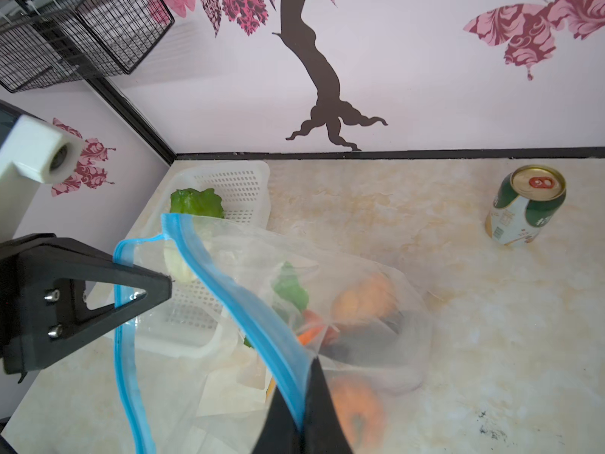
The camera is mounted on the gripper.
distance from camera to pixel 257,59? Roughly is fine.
51 cm

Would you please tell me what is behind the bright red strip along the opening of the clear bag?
The strip along the opening of the clear bag is actually blue, not red, and a white basket is partly behind it.

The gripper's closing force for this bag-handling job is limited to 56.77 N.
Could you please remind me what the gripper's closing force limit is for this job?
The gripper's closing force is limited to 56.77 N for this job.

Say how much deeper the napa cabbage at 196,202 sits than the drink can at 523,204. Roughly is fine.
19 cm

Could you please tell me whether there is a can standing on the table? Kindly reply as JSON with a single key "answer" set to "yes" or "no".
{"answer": "yes"}

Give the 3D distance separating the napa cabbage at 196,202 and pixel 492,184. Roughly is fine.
56 cm

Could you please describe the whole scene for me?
A clear plastic bag with a coloured strip along its opening is in front of the camera, with orange and green items visible through it on a pale, marbled-looking table. A white perforated basket holding something green and leafy sits behind it, and a can stands off to the right. The white wall at the back is decorated with a dark tree trunk and pink butterfly designs.

